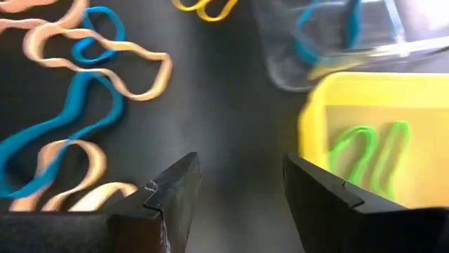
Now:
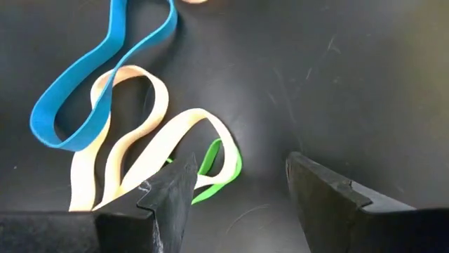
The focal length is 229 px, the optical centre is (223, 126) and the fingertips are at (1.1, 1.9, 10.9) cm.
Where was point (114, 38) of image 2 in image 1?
[68, 118]
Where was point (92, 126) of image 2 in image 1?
[41, 181]
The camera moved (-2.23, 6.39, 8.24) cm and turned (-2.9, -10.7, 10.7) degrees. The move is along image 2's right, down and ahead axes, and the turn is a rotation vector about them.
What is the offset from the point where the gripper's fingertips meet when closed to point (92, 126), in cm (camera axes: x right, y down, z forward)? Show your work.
Same point in image 1: (41, 181)
Lens distortion: small
With the camera's turn undone = (41, 181) rotated by (2.9, 10.7, -10.7) degrees = (114, 189)
Disparity in y = 189 − 126 = 63 px
Pixels from centre = 189 − 126 = 63 px
Depth = (focal length × move down − pixels from centre × move ahead) / disparity = (229 × 6.39 − 63 × 8.24) / 63 = (1463.31 − 519.12) / 63 = 944.19 / 63 = 15.0 cm
Right of the camera = (x − centre x) × depth / focal length = (92 − 223) × 15.0 / 229 = -8.6 cm
Down from the camera = (y − centre y) × depth / focal length = (126 − 126) × 15.0 / 229 = 0.0 cm
From the fingertips = (right, down, depth) − fingertips = (-8.6, 0.0, 15.0) − (1.1, 1.9, 10.9) = (-9.7, -1.9, 4.1) cm
Between the fingers? no
